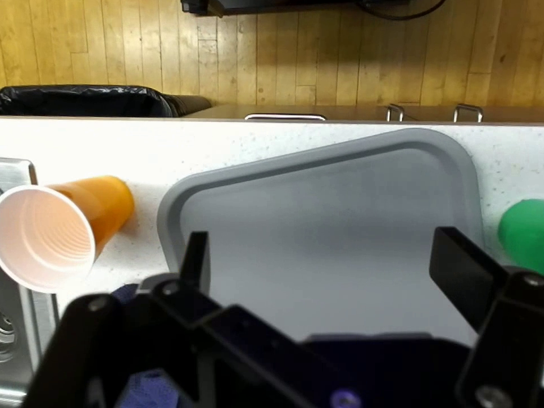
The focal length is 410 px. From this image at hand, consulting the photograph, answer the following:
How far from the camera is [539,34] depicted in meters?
1.125

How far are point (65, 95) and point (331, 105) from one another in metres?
0.730

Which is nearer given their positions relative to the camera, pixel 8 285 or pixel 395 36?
pixel 8 285

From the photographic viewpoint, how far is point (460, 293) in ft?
0.480

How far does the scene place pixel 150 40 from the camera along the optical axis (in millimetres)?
1209

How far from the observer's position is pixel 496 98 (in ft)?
3.873

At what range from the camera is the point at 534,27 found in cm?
112.0

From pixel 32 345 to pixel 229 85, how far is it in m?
0.921

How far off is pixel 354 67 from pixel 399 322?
0.906 meters

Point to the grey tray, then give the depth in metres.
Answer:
[318,199], 0.409 metres

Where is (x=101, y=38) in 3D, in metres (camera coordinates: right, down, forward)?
(-0.520, -0.502, 1.218)

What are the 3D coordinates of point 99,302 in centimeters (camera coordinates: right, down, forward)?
(-4.5, 2.6, 10.5)

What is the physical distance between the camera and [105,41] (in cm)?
122.0

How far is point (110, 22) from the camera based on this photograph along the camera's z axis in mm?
1201

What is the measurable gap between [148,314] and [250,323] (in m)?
0.034

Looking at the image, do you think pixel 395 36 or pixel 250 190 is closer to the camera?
pixel 250 190

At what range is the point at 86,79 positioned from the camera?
126.0cm

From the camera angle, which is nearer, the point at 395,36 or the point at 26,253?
the point at 26,253
